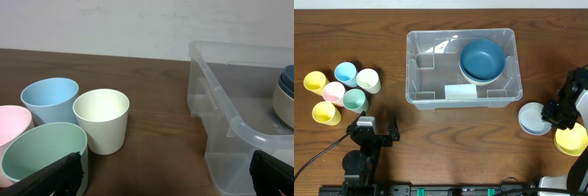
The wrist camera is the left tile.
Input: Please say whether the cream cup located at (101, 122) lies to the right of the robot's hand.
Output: Nope.
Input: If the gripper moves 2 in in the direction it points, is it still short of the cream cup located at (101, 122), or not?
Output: Yep.
